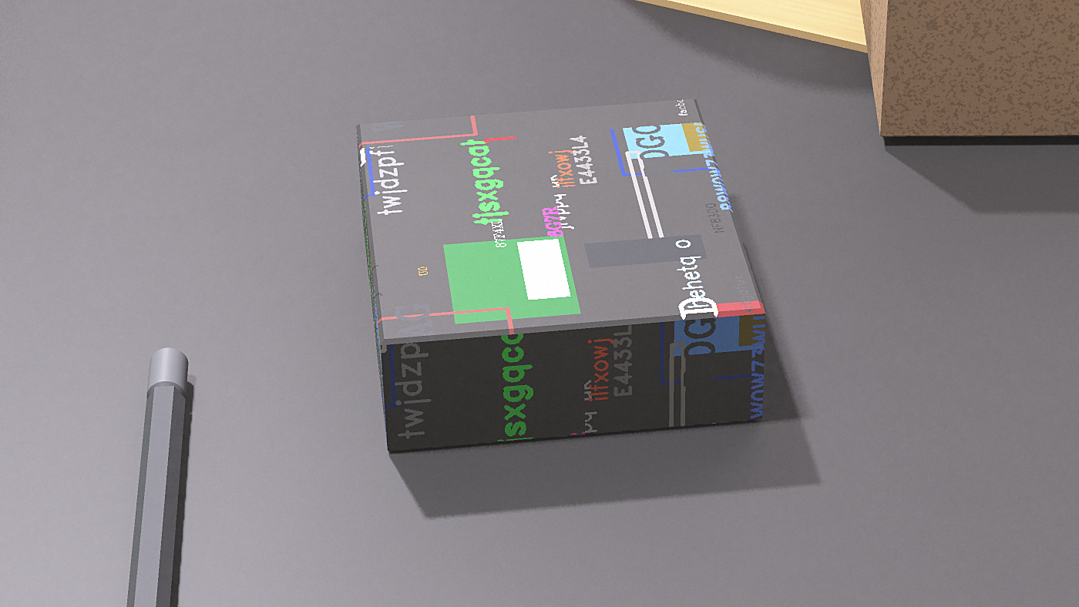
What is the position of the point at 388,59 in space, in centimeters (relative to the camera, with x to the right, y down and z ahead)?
(-3.7, -6.0, 65.7)

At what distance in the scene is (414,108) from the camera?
637mm

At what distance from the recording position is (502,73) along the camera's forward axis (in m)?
0.650

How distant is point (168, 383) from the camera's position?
0.534 meters

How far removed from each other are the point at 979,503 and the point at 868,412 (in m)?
0.035

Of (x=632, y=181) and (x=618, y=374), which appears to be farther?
(x=632, y=181)

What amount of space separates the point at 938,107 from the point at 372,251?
0.488ft

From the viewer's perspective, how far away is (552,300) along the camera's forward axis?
20.51 inches

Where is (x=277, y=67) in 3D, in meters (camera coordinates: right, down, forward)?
(-0.064, -0.058, 0.655)

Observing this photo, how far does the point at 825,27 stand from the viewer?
2.169ft

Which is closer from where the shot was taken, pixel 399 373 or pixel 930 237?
pixel 399 373

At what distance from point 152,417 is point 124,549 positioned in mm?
33

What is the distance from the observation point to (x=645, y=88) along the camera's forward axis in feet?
2.108

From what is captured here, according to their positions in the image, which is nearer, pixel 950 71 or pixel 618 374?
pixel 618 374

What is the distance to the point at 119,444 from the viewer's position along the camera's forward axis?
1.739 ft

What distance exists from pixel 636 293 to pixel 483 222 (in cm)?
4.0

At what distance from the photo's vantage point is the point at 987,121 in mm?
613
